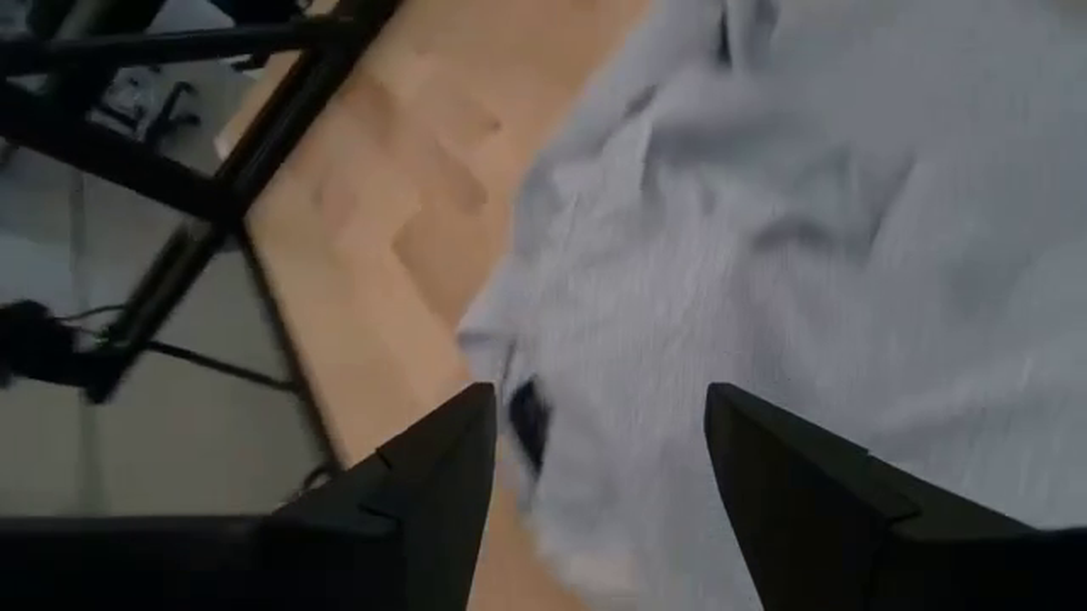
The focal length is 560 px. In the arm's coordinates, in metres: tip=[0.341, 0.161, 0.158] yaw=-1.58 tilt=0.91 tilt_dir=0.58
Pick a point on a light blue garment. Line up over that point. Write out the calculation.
Light blue garment: at (802, 214)
Going straight down, the gripper lands at: (794, 460)
Gap right in the picture ≈ 0.029 m
Gap up in the picture ≈ 0.076 m
Picture right, in the arm's axes = (cos(yaw), sin(yaw)) = (cos(-1.58), sin(-1.58)) = (-0.009, -1.000)
Picture up, in the arm's axes = (-sin(yaw), cos(yaw)) = (1.000, -0.009)
Move = gap right × picture right + gap up × picture up = 0.029 × (-0.009, -1.000) + 0.076 × (1.000, -0.009) = (0.076, -0.030) m
New position = tip + move = (0.341, 0.161) + (0.076, -0.030) = (0.417, 0.131) m
Length of the move = √(0.076² + (-0.030)²) = 0.082 m
Lined up to begin with (within 0.02 m)? 0.082 ≥ 0.02, so no
